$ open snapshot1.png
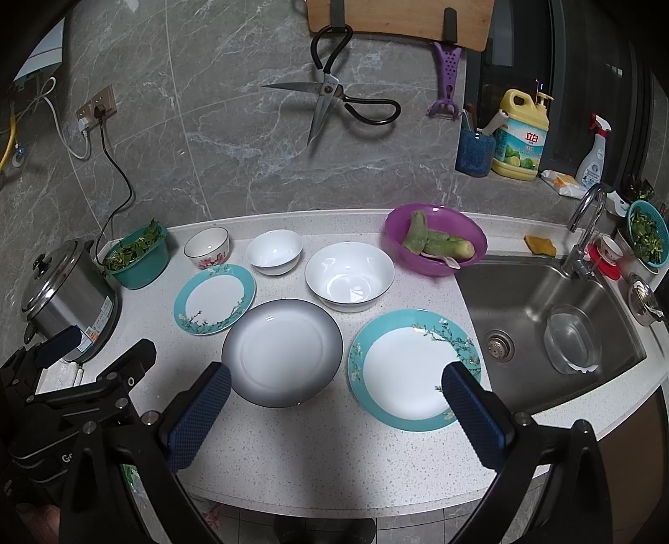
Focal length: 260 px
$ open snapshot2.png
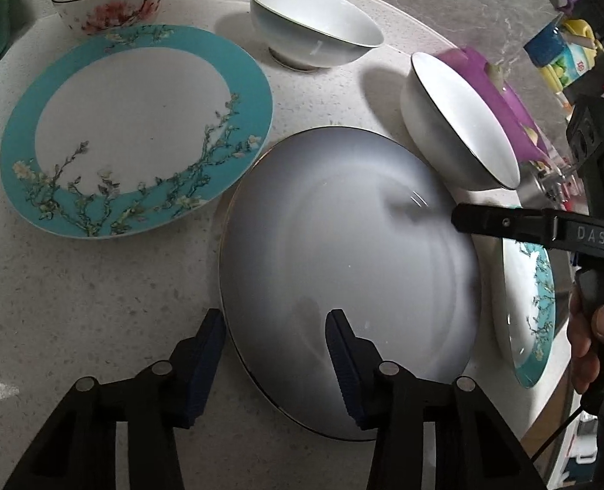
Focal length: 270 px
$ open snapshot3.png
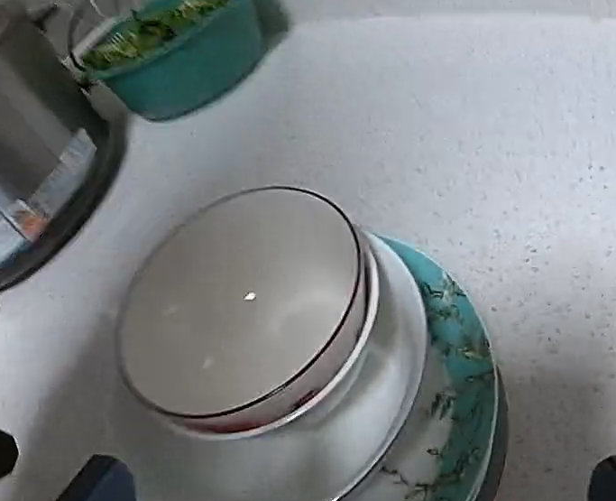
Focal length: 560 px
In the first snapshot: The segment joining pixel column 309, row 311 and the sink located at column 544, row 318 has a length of 75.3 cm.
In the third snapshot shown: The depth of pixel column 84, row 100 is 49.9 cm.
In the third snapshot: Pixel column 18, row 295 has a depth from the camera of 48.1 cm.
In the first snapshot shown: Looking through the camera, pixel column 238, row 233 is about 60.6 cm away.
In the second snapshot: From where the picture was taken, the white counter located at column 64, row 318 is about 8.6 cm away.
